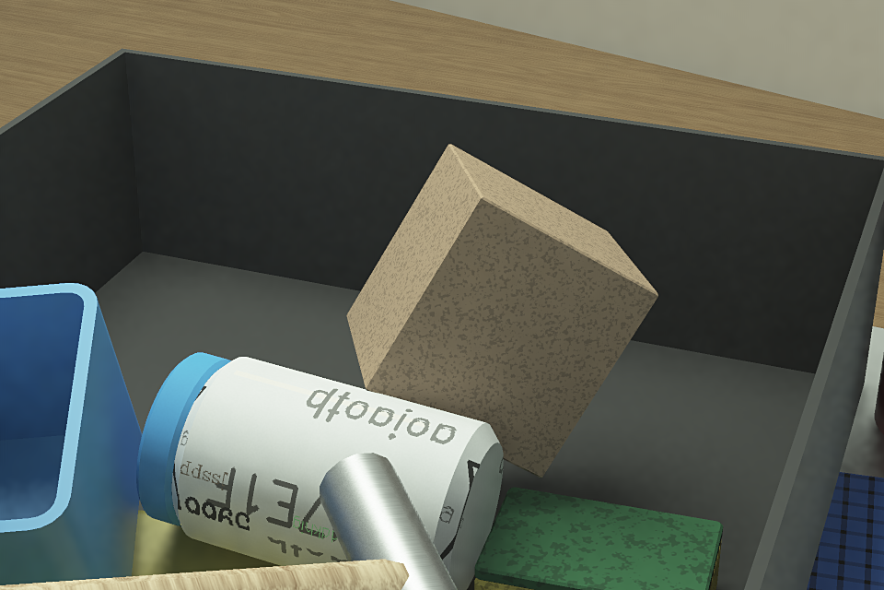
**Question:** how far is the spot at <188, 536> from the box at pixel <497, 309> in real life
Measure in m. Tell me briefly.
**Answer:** 0.156 m

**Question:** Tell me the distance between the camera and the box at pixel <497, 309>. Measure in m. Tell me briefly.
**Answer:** Its depth is about 0.643 m.

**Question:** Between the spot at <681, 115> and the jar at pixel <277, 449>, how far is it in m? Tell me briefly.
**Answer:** It comes to 2.621 m.

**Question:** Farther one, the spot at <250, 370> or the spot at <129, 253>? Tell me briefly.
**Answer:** My answer is the spot at <129, 253>.

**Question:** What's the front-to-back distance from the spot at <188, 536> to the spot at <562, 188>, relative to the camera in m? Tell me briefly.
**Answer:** Just about 0.155 m.

